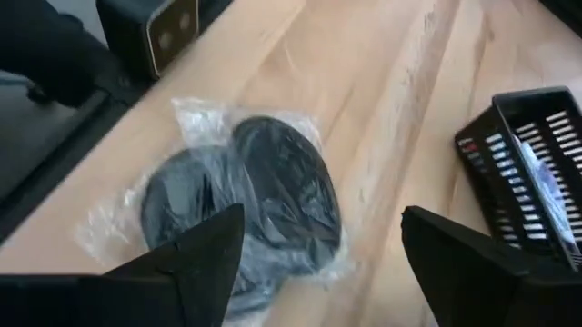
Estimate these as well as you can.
Between the spot at (x=504, y=49) and the spot at (x=463, y=120), the one that lies farther from the camera is the spot at (x=504, y=49).
distance from the spot at (x=504, y=49) to the spot at (x=125, y=294) is roughly 42.3 cm
The depth of the spot at (x=324, y=29) is 23.6 cm.
The spot at (x=125, y=294) lies at roughly 4.4 cm from the camera.
In the real scene, the spot at (x=237, y=104) and the spot at (x=463, y=120) are separated by 21.1 cm, point to point.
The photo places the spot at (x=453, y=288) at a depth of 7.5 cm.
